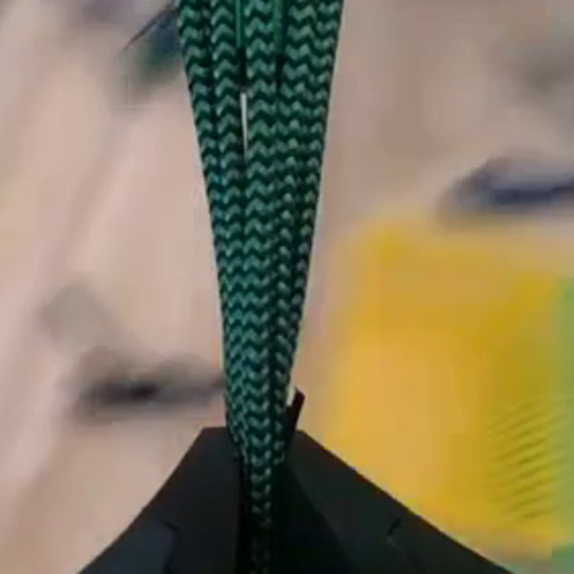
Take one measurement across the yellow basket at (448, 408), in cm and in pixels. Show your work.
Actual span ≈ 13.5 cm
Opposite edges: (330, 377), (569, 399)
Apparent span = √((569 - 330)² + (399 - 377)²) = 240 px
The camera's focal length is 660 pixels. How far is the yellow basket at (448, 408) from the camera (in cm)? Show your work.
Depth = focal length × actual span / apparent span = 660 × 13.5 / 240 = 37.1 cm
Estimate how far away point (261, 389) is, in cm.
9.0
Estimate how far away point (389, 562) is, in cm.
6.4
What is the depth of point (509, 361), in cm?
37.4
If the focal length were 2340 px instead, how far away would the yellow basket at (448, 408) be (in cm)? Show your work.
Depth = focal length × actual span / apparent span = 2340 × 13.5 / 240 = 131.6 cm
